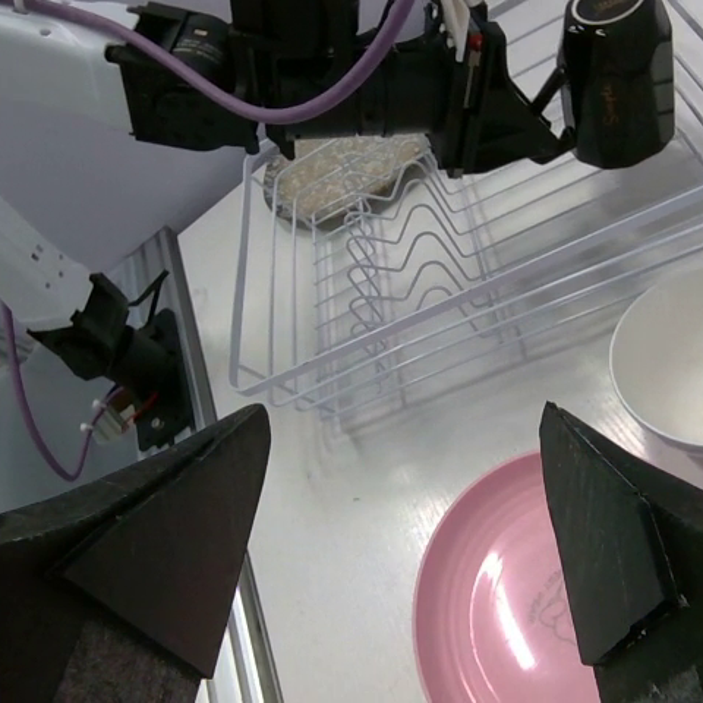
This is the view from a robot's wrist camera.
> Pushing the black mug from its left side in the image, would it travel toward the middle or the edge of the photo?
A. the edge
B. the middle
A
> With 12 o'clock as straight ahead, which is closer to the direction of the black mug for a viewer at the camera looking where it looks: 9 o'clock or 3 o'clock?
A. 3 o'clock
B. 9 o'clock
A
